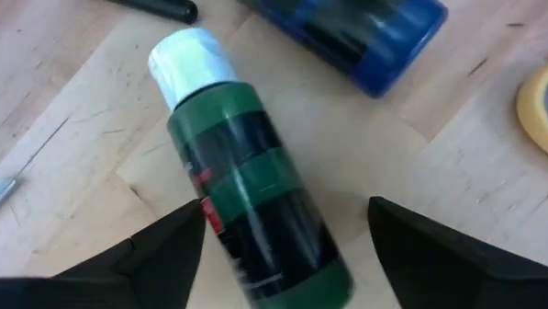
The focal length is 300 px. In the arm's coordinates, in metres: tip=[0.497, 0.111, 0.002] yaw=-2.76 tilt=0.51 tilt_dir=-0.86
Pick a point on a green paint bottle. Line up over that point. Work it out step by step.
Green paint bottle: at (261, 210)
Going straight down, the gripper lands at: (293, 213)
Error right in the picture ≈ -0.007 m
Error up in the picture ≈ 0.002 m
Picture right, in the arm's axes = (cos(yaw), sin(yaw)) = (cos(-2.76), sin(-2.76)) = (-0.928, -0.372)
Picture up, in the arm's axes = (-sin(yaw), cos(yaw)) = (0.372, -0.928)
Move = error right × picture right + error up × picture up = -0.007 × (-0.928, -0.372) + 0.002 × (0.372, -0.928) = (0.007, 0.001) m
Target = tip + move = (0.497, 0.111) + (0.007, 0.001) = (0.504, 0.112) m
Length of the move = √(0.007² + 0.001²) = 0.007 m
Lined up before the move (within 0.02 m)? 0.007 < 0.02, so yes
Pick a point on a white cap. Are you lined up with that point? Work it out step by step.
White cap: at (189, 65)
Going straight down, the gripper lands at: (293, 213)
Error right in the picture ≈ -0.030 m
Error up in the picture ≈ 0.046 m
Picture right, in the arm's axes = (cos(yaw), sin(yaw)) = (cos(-2.76), sin(-2.76)) = (-0.928, -0.372)
Picture up, in the arm's axes = (-sin(yaw), cos(yaw)) = (0.372, -0.928)
Move = error right × picture right + error up × picture up = -0.030 × (-0.928, -0.372) + 0.046 × (0.372, -0.928) = (0.045, -0.032) m
Target = tip + move = (0.497, 0.111) + (0.045, -0.032) = (0.542, 0.079) m
Length of the move = √(0.045² + (-0.032)²) = 0.055 m
Lined up (within 0.02 m)? 0.055 ≥ 0.02, so no
